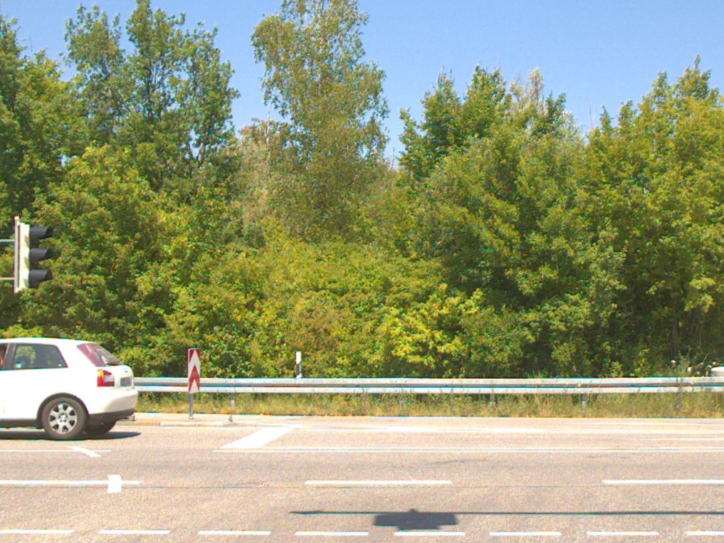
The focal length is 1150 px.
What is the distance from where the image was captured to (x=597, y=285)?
84.1 feet

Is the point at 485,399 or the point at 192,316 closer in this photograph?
the point at 485,399

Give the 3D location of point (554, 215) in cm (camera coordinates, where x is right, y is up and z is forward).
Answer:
(437, 121, 2604)

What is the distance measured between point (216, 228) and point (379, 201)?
28.6ft

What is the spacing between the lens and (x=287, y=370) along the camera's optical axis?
28.1 metres

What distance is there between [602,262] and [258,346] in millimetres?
8368

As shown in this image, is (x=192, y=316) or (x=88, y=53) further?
(x=88, y=53)

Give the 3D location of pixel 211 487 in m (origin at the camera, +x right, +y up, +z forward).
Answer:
(-1.38, -1.90, 10.66)

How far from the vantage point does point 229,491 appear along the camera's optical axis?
410 inches

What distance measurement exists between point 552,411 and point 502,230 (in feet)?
14.3

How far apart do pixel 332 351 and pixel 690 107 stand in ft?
34.3

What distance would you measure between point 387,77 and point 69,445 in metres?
25.7

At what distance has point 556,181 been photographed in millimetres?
26962

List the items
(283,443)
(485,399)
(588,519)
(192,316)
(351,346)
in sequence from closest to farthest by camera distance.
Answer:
1. (588,519)
2. (283,443)
3. (485,399)
4. (351,346)
5. (192,316)

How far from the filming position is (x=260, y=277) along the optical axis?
29.4 meters

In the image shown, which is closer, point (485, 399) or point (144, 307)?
point (485, 399)

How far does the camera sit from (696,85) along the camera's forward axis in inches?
1153

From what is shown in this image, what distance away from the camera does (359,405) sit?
2590 cm

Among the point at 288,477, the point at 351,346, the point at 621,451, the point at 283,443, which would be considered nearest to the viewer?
the point at 288,477

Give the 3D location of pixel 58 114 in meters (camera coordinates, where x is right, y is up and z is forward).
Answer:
(-8.25, 4.07, 31.74)

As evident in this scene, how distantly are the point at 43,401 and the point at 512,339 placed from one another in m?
12.8

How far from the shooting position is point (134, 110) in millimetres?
33987

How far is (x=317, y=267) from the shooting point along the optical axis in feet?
103
